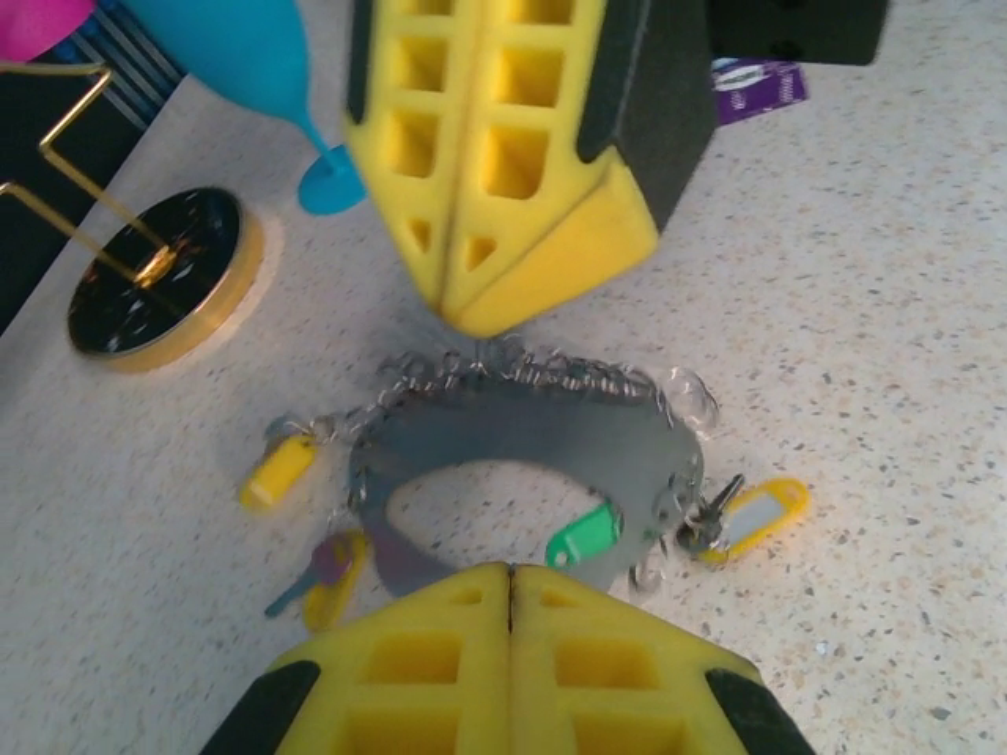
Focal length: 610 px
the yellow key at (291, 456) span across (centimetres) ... 2
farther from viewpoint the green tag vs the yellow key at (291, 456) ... yellow key
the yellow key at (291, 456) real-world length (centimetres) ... 5
